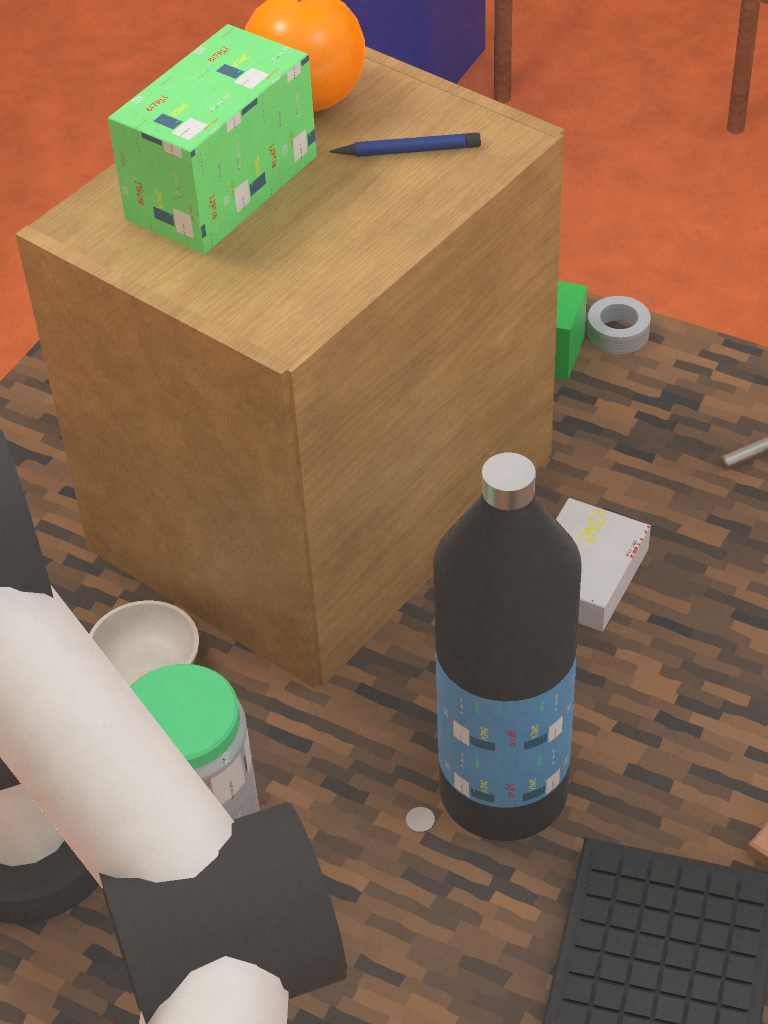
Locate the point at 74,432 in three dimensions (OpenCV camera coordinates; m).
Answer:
(-0.221, -0.057, 1.349)

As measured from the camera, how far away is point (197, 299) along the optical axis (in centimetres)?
117.9

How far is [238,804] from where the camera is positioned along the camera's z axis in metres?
1.220

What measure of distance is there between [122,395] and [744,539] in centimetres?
49.0

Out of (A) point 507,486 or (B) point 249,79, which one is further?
(B) point 249,79

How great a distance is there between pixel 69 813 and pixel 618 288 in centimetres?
200.9

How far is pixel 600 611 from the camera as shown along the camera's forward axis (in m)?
1.366

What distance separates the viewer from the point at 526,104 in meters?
3.077

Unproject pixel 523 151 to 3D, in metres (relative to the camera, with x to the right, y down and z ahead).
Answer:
(0.093, -0.242, 1.269)

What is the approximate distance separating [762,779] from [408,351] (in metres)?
0.379

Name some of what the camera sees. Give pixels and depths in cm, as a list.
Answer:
- box (214, 137): 116.3 cm
- bowl (146, 638): 138.8 cm

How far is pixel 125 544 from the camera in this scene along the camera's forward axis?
4.623 ft

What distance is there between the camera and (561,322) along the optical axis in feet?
5.013

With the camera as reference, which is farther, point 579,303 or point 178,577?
point 579,303

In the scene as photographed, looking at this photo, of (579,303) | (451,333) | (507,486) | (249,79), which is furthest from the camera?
(579,303)

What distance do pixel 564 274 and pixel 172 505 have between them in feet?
5.125

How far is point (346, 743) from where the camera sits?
132.4cm

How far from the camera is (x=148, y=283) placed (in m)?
1.191
